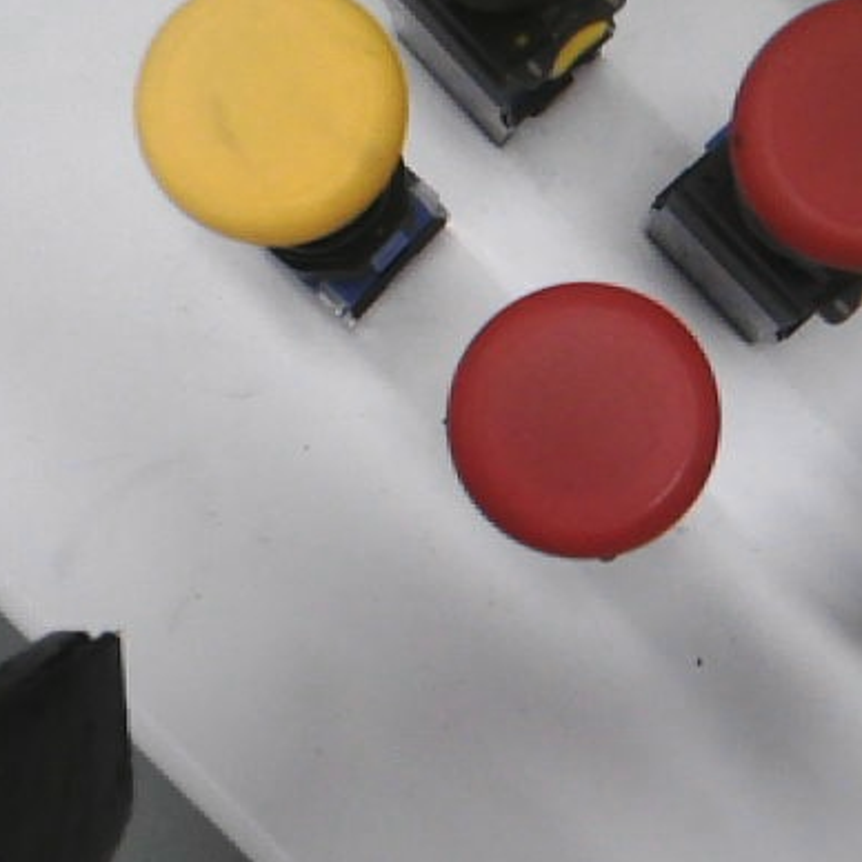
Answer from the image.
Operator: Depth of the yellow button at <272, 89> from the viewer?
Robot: Around 15.2 cm.
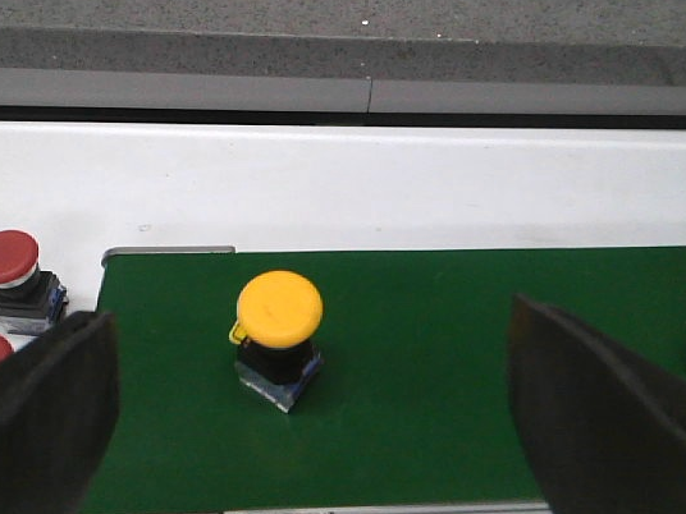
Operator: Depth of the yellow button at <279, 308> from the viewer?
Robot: Around 27.9 cm.
